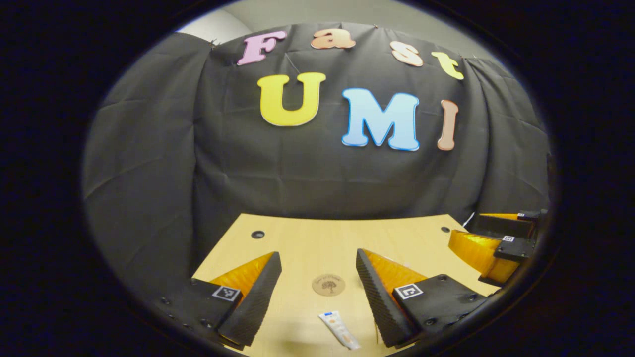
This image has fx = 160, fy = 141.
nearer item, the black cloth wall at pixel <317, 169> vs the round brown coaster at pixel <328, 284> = The round brown coaster.
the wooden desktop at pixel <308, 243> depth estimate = 56.0 centimetres.
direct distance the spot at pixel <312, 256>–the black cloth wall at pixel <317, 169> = 41.2 centimetres.
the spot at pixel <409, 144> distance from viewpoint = 62.9 centimetres.
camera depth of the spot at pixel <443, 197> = 63.2 centimetres.
